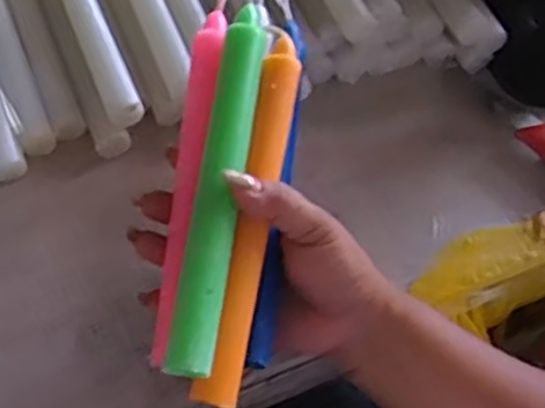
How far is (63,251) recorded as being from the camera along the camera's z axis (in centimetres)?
48.6

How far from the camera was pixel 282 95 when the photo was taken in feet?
1.43

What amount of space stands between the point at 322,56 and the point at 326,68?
0.01 m

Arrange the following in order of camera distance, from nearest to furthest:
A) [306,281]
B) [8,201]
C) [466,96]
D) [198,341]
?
[198,341] < [306,281] < [8,201] < [466,96]

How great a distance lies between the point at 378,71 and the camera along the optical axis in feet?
1.89

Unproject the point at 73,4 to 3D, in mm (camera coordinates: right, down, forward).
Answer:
(-139, -140, 549)

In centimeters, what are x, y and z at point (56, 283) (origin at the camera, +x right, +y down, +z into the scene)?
(-13.0, 4.8, 47.2)

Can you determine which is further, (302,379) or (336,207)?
(336,207)

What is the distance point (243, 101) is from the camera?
42.4cm

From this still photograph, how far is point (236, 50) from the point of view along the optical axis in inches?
16.95

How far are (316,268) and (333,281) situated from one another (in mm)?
12

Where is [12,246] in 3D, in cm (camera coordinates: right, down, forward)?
(-16.1, 2.7, 48.5)

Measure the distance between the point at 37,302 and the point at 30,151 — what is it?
4.01 inches

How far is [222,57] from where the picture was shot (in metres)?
0.43

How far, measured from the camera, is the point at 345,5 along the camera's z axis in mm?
547

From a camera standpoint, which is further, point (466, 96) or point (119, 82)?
point (466, 96)

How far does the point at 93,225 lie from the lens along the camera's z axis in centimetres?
49.6

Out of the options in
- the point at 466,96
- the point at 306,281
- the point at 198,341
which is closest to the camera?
the point at 198,341

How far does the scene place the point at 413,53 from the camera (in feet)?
1.86

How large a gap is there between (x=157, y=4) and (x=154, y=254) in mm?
224

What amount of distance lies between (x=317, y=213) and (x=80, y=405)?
17.1cm

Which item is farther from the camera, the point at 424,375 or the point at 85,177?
the point at 85,177

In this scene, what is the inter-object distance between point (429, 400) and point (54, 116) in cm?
29.1
